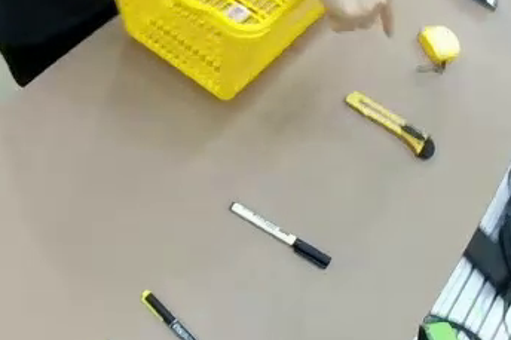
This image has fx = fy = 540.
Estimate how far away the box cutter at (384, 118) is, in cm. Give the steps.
Real span ≈ 14.3 cm
Edge pixels: (351, 93), (432, 154)
Span in the image = sqrt((432 - 351)^2 + (154 - 93)^2) = 101 px
Distance = focal length * real span / span in the image = 540 * 14.3 / 101 = 76.5 cm
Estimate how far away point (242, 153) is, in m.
0.685
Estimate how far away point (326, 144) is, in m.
0.708
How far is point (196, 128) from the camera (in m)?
0.695
